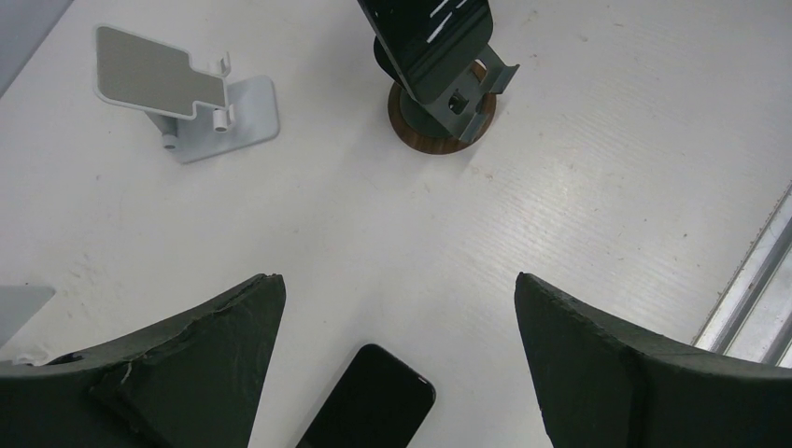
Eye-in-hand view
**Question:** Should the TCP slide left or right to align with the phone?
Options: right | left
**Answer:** left

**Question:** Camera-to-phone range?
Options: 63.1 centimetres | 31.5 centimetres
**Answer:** 31.5 centimetres

